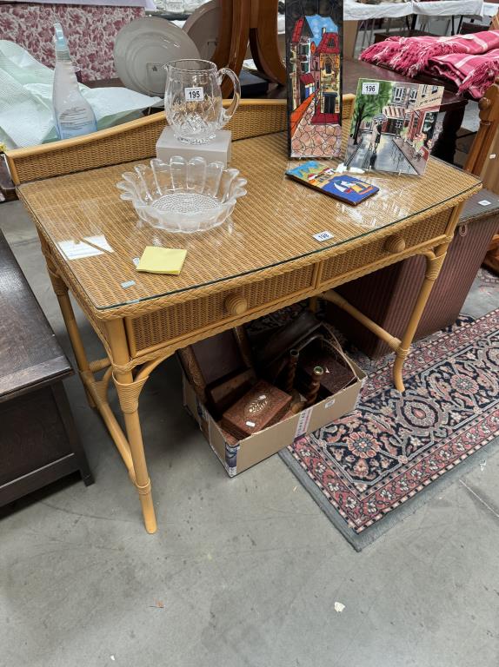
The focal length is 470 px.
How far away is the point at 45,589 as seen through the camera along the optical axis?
3.81 ft

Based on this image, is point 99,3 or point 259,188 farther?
point 99,3

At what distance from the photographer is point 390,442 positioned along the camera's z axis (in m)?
1.55

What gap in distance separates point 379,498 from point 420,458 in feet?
0.71

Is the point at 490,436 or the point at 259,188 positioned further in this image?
the point at 490,436

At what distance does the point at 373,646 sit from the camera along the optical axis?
1.10m

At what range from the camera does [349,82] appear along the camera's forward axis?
174 cm

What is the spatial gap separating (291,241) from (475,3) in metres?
4.61

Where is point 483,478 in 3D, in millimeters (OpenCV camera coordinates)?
(735, 457, 1471)

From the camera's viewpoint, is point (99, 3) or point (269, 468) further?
point (99, 3)

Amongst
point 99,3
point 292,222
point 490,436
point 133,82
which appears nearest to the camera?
point 292,222

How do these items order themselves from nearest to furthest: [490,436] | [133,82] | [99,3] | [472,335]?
[133,82] < [490,436] < [472,335] < [99,3]

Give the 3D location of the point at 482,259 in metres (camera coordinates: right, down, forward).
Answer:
(0.90, -0.29, 1.82)

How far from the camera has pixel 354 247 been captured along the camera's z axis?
99 cm

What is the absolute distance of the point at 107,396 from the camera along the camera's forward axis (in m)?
1.62

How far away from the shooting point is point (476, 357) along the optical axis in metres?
1.88

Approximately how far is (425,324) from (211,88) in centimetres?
125

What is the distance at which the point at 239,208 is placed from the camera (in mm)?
1057

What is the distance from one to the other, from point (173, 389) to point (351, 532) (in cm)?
76

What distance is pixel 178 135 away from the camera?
1139 mm

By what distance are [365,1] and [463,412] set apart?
376cm

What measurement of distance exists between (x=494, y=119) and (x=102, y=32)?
237cm

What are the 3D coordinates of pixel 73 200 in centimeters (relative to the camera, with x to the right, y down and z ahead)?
(-39, -29, 103)
